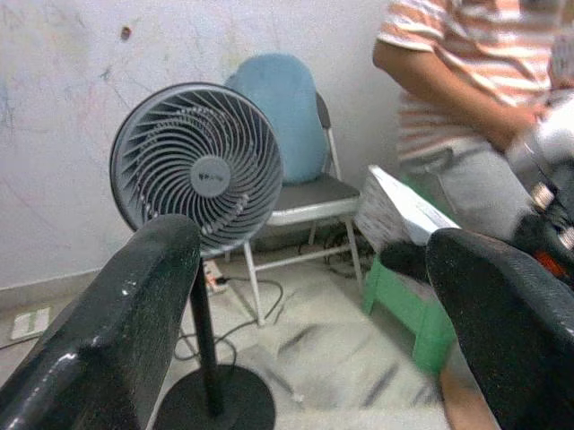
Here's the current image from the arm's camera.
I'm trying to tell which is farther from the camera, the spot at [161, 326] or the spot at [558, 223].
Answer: The spot at [558, 223]
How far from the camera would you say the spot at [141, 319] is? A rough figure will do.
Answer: 63 mm
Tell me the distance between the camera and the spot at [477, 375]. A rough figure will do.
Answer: 80 mm
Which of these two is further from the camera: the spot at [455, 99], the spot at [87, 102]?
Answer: The spot at [87, 102]
